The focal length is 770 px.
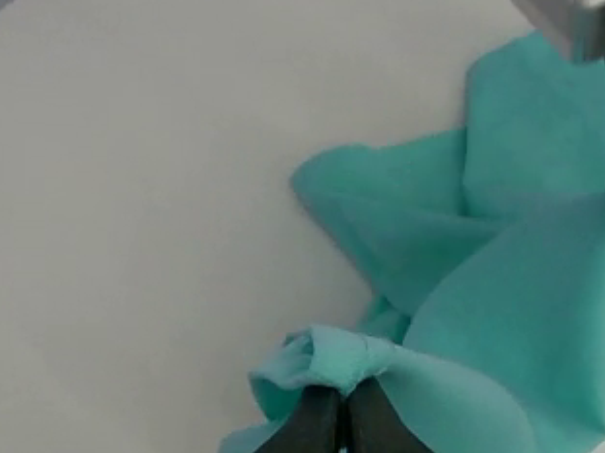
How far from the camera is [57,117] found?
60.0 centimetres

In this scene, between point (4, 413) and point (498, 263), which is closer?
point (498, 263)

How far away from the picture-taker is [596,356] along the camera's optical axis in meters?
0.283

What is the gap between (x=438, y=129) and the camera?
0.584m

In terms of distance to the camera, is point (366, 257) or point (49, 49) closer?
point (366, 257)

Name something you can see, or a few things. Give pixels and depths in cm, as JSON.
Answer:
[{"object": "mint-teal t-shirt", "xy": [512, 347], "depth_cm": 31.5}]

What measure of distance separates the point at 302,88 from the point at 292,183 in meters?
0.084

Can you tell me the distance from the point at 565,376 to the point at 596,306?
0.031 metres

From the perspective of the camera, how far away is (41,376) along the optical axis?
517 millimetres

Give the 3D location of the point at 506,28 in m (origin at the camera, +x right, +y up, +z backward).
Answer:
(0.165, 0.159, -0.618)

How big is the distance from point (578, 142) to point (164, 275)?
1.045 ft

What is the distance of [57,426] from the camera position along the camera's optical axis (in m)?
0.503

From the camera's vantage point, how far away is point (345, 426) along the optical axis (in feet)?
0.382

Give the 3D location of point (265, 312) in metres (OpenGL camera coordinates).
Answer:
(-0.025, -0.060, -0.531)

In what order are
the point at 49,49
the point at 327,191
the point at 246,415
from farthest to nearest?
1. the point at 49,49
2. the point at 327,191
3. the point at 246,415

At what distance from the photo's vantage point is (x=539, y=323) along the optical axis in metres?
0.312

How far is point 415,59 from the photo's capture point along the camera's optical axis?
609mm

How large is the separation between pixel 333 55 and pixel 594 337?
1.253 feet
